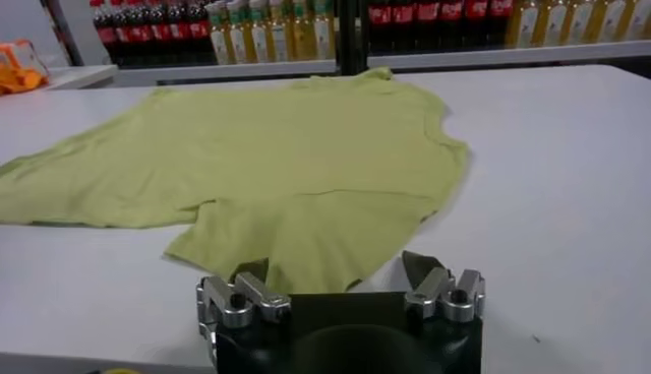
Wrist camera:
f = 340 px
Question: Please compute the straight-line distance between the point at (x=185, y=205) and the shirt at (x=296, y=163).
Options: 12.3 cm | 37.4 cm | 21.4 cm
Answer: 12.3 cm

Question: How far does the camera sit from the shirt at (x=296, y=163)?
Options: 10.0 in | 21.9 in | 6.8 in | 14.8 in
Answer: 14.8 in

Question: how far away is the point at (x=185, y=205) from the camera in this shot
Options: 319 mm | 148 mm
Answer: 319 mm

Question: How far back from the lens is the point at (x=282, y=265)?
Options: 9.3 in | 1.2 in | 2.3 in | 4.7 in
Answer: 9.3 in

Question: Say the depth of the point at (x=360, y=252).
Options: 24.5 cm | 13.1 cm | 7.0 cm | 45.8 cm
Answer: 24.5 cm

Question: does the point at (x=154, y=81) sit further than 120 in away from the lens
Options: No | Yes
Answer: No

